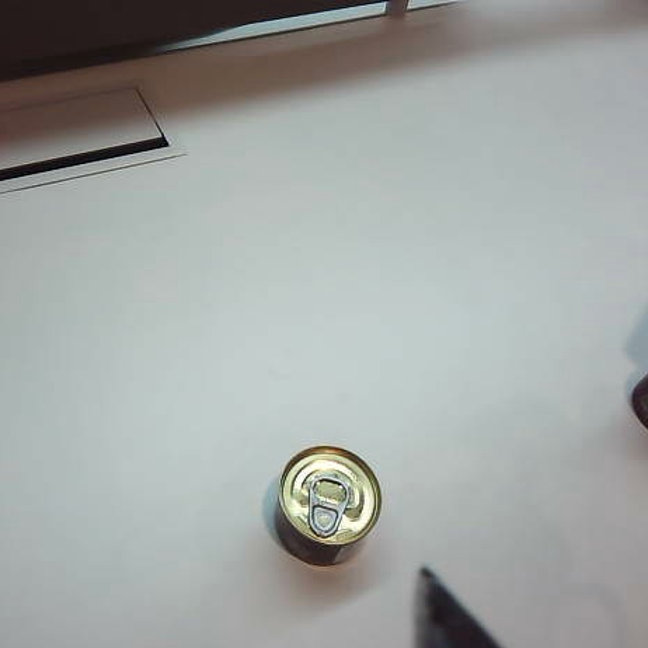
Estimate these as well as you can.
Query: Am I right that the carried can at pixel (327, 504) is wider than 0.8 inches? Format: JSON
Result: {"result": true}
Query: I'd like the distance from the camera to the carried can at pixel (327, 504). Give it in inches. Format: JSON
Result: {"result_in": 13.0}
